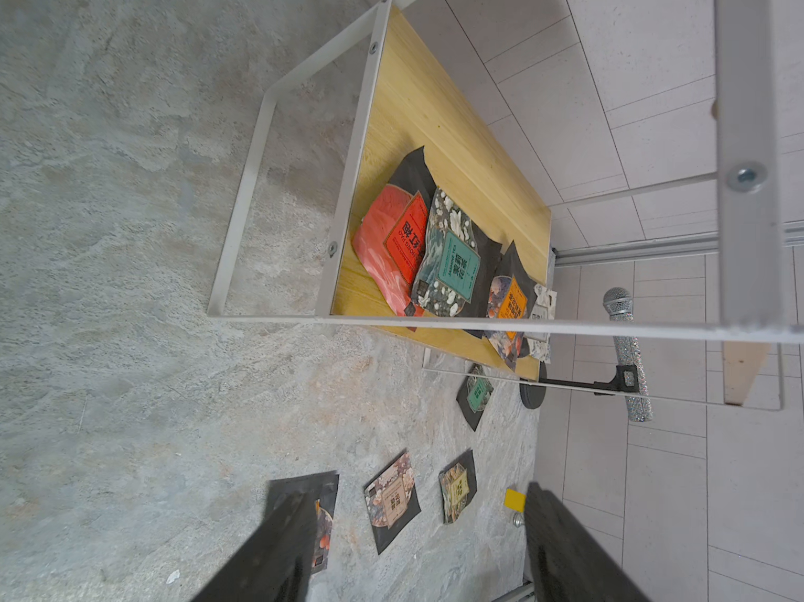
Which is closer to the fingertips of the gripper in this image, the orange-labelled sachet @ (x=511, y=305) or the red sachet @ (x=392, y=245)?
the red sachet
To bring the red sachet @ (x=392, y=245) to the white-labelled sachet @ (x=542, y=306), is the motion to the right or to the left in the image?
right
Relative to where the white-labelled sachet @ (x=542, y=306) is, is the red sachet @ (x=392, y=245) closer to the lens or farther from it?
closer
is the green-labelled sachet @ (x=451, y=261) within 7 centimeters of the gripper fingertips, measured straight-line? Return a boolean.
false
